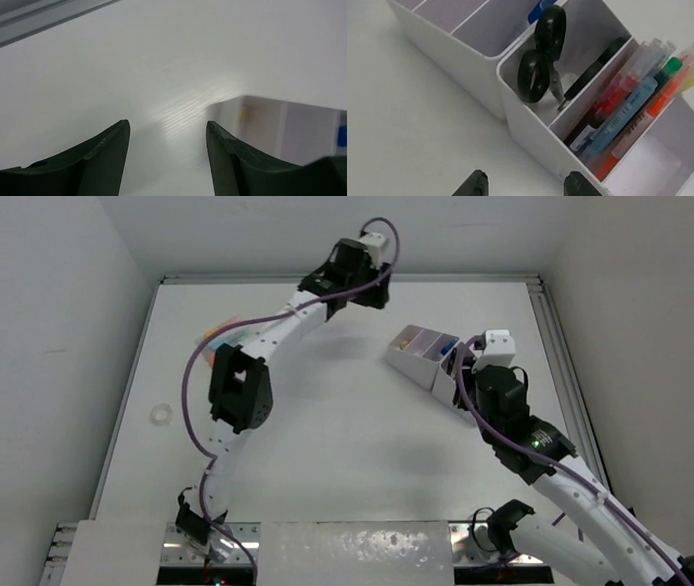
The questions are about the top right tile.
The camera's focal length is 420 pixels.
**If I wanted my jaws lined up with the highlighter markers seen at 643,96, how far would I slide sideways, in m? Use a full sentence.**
The side offset from the fingertips to the highlighter markers seen at 643,96 works out to 0.081 m to the right.

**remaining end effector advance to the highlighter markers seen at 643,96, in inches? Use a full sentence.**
The highlighter markers seen at 643,96 lies ahead of the gripper tips, along the gripper axis, by 4.7 in.

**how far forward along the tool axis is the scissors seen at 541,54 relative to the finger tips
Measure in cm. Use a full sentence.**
Along where the gripper points, the separation between its tips and the scissors seen at 541,54 is 11.5 cm.

